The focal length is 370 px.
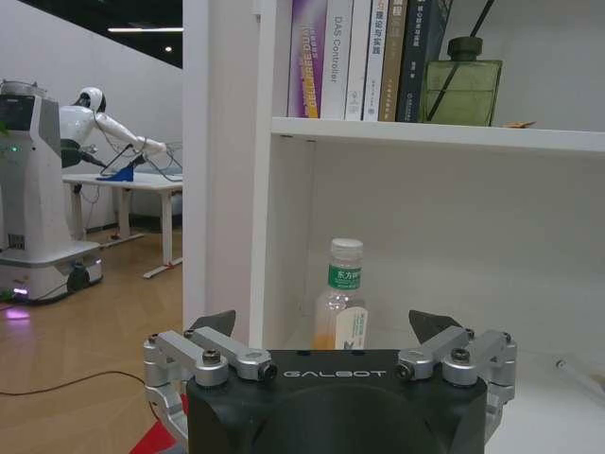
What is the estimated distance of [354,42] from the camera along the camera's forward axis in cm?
43.4

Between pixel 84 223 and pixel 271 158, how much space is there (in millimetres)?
4057

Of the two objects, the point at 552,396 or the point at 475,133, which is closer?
the point at 475,133

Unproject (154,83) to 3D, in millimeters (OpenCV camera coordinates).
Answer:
(-1988, -1978, 4907)

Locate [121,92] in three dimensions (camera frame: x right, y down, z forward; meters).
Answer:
(-2.163, -1.661, 4.367)

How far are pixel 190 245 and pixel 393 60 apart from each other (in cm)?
52.0

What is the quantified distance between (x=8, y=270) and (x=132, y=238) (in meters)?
1.73

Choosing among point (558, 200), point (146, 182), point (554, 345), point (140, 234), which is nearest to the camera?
point (558, 200)

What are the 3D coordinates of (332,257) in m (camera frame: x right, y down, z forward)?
(0.035, 0.032, 0.462)

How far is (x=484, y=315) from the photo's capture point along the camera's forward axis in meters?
0.64

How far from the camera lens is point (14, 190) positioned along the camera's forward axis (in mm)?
2220

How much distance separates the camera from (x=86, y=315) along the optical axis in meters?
2.26

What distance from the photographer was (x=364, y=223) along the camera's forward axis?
65.6cm

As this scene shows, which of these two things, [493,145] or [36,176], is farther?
[36,176]

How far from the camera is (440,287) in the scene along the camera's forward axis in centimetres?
64.6

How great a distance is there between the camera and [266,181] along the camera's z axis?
17.12 inches

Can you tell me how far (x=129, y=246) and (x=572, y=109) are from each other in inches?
152.94

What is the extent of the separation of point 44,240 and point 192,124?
7.073ft

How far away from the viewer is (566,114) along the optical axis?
55.3cm

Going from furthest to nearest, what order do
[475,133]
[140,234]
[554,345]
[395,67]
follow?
[140,234] > [554,345] > [395,67] > [475,133]

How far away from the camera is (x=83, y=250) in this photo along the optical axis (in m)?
2.57

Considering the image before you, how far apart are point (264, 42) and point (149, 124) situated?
16.434ft
